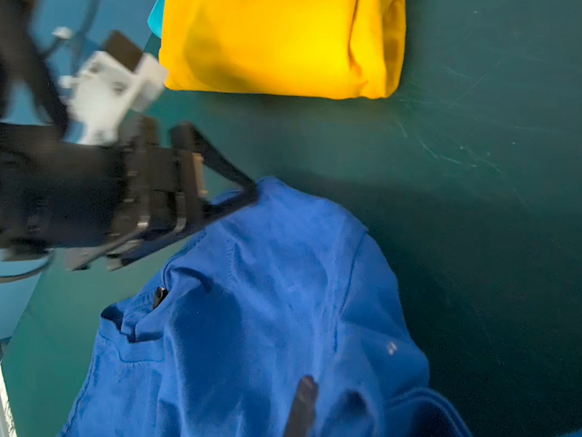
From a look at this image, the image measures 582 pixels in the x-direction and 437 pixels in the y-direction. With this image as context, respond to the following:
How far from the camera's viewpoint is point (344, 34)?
217 millimetres

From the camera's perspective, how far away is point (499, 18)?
0.680ft

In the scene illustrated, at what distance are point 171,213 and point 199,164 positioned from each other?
1.24 inches

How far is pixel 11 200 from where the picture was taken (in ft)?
0.557

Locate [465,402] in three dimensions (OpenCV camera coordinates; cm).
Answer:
(8.8, 8.6, 18.5)

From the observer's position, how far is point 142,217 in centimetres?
19.7

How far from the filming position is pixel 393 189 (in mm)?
230

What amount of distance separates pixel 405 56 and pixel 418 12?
0.031 meters

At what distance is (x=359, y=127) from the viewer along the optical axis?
0.833 feet

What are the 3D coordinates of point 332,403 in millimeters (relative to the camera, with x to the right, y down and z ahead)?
(9, 36, 79)

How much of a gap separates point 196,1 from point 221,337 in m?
0.246

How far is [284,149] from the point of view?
29.3 centimetres

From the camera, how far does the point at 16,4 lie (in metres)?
0.148

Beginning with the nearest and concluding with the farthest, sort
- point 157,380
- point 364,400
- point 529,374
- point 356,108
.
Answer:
1. point 364,400
2. point 529,374
3. point 356,108
4. point 157,380

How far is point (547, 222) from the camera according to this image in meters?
0.175

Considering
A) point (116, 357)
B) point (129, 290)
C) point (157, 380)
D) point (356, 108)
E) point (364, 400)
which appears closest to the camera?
point (364, 400)

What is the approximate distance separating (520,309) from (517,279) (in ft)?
0.045

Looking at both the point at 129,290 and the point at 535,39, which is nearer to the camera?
the point at 535,39

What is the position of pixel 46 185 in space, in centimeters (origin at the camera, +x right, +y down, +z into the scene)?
(-11.2, -1.5, 17.8)

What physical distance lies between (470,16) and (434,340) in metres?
0.186

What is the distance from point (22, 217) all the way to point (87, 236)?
34 mm

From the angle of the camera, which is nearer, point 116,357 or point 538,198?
point 538,198

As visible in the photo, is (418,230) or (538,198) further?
(418,230)
